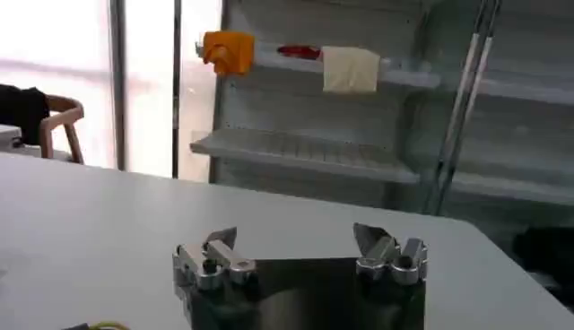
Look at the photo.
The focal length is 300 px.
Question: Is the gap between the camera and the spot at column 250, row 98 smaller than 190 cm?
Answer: yep

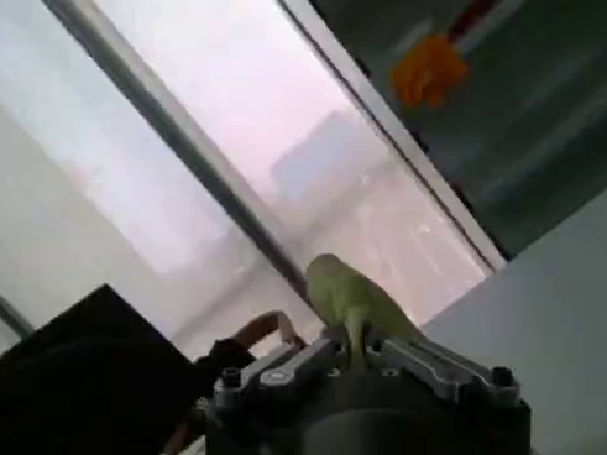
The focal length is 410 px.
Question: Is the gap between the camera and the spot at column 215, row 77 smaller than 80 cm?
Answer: nope

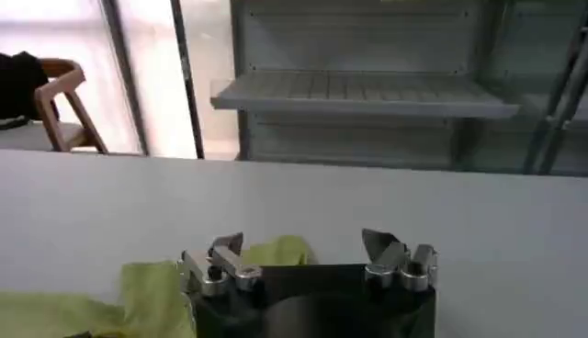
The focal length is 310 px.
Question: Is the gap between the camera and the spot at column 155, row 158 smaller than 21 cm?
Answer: nope

